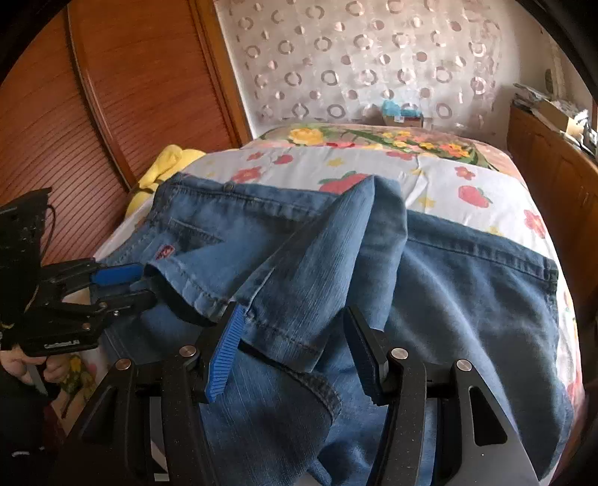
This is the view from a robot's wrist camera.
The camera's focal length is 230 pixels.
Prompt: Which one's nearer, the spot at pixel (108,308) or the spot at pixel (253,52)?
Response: The spot at pixel (108,308), I think.

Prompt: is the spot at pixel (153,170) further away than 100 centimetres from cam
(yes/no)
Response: No

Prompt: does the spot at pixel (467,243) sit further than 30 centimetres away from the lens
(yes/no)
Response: No

